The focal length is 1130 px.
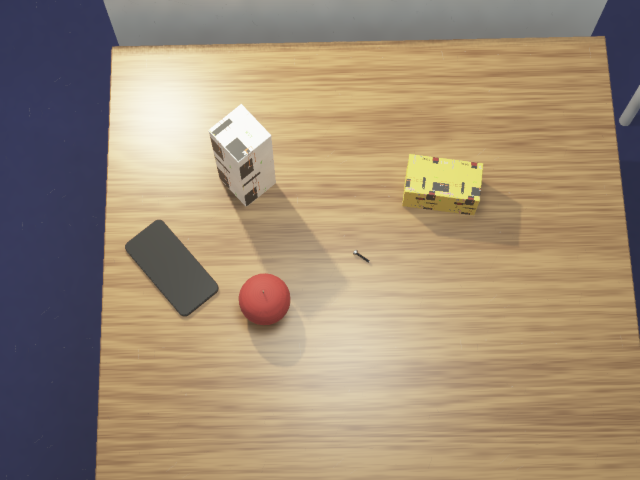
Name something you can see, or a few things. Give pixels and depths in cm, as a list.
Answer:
- box [243, 155]: 169.5 cm

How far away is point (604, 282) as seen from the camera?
6.035 feet

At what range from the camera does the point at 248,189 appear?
1819 mm

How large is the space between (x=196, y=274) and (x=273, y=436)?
0.950ft

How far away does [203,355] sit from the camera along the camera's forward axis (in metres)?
1.801

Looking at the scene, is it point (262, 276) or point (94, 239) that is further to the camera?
point (94, 239)

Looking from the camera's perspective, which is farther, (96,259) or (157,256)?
(96,259)

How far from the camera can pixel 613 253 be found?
185.5 cm

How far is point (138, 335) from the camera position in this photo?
5.944 feet

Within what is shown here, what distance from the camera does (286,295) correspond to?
1.772m

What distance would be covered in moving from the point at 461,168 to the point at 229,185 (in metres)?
0.380

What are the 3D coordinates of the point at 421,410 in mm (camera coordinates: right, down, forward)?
(159, 267, 1774)

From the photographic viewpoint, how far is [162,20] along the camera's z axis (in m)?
2.029

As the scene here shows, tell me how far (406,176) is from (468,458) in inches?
18.07

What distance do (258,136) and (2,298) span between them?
3.766 feet

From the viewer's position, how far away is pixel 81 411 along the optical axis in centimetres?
253.1

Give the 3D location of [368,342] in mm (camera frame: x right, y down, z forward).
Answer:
(77, 163, 1808)
